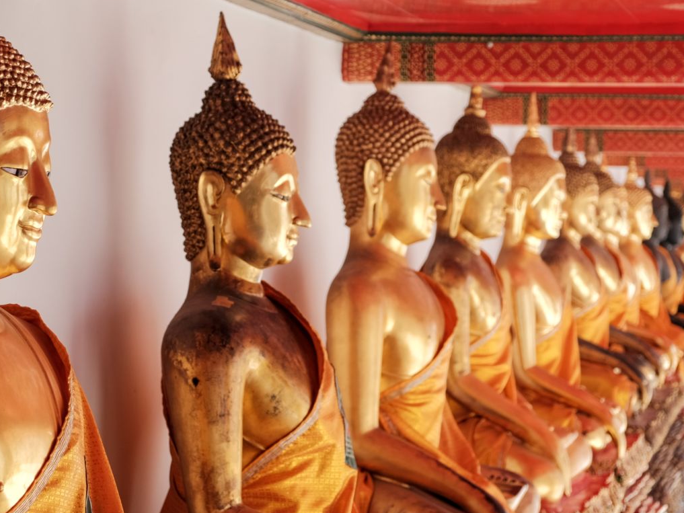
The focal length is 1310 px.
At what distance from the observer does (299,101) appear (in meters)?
4.63

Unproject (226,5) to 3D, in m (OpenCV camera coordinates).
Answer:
(-0.35, -0.77, 4.00)

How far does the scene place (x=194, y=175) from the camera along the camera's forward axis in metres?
2.98

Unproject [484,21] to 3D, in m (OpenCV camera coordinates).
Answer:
(0.52, -0.86, 4.85)

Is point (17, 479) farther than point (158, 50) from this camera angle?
No

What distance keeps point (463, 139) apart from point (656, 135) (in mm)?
5088

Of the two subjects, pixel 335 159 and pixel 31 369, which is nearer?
pixel 31 369

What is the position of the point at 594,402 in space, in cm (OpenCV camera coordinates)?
(101, 58, 531)

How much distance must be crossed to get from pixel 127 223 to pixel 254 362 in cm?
76

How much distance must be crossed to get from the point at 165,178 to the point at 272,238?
32.1 inches

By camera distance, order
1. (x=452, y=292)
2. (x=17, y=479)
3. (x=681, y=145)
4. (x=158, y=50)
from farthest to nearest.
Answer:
1. (x=681, y=145)
2. (x=452, y=292)
3. (x=158, y=50)
4. (x=17, y=479)

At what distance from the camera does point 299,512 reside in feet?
9.57

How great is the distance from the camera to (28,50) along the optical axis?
2898 millimetres

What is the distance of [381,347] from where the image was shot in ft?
11.9

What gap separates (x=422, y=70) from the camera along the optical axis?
495cm

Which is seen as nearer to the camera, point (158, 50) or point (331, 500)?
point (331, 500)

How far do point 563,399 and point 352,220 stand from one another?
1.78 m

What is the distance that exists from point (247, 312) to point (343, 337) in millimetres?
713

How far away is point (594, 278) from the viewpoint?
6493mm

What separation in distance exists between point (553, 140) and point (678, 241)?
1790 mm

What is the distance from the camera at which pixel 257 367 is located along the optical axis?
2.86 metres

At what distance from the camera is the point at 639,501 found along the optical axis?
18.4ft

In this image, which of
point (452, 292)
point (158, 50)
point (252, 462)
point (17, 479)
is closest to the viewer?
point (17, 479)
